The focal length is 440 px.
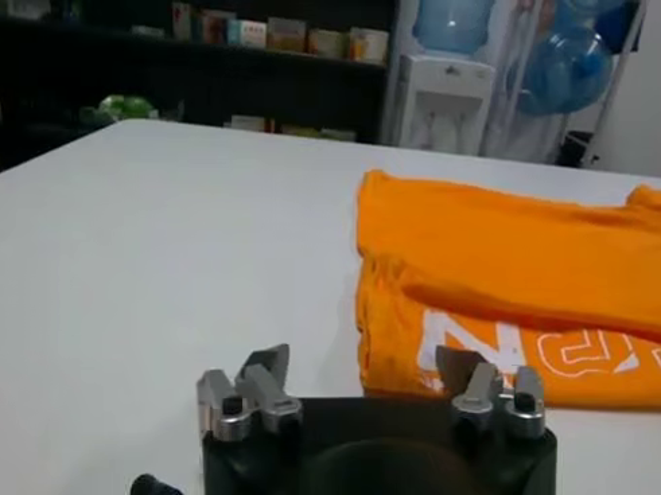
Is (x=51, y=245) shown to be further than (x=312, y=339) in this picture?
Yes

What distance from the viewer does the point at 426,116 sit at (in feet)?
5.135

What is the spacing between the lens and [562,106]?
1.521m

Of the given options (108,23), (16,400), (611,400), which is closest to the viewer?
(16,400)

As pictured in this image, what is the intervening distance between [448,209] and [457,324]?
20.1 centimetres

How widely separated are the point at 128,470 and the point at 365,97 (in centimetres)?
186.9

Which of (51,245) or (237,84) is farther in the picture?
(237,84)

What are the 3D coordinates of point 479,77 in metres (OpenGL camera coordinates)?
(0.510, 0.579, -1.491)

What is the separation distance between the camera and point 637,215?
1.499 ft

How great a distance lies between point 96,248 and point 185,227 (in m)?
0.066

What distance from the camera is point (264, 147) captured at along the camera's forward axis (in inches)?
22.97

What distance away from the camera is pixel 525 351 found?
24.6 centimetres

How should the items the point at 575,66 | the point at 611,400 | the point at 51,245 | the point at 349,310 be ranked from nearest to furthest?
the point at 611,400 < the point at 349,310 < the point at 51,245 < the point at 575,66

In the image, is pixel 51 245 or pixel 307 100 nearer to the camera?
pixel 51 245

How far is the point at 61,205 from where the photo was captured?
14.41 inches

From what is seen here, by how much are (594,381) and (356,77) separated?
179.0cm

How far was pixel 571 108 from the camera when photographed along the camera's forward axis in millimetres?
1517

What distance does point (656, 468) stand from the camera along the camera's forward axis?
0.605 feet

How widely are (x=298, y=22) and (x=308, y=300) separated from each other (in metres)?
1.674

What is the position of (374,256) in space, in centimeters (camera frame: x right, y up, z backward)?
(3.3, -0.6, -32.4)

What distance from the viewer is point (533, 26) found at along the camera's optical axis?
146.0 centimetres

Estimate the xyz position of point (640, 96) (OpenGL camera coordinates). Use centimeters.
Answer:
(132.7, 64.8, -184.3)

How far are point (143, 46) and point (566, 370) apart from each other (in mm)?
2026
